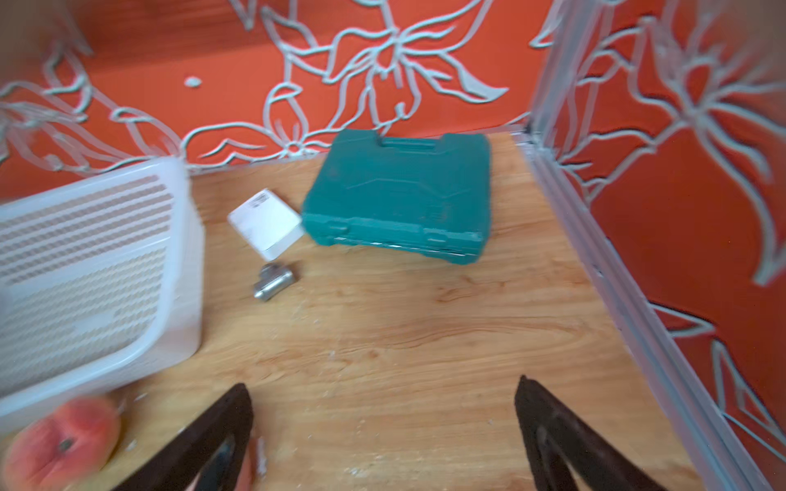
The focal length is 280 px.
to get to the orange peach at column 61, row 449, which way does the gripper go and how far on each axis
Answer: left by 10.9 in; down by 6.5 in; forward by 2.8 in
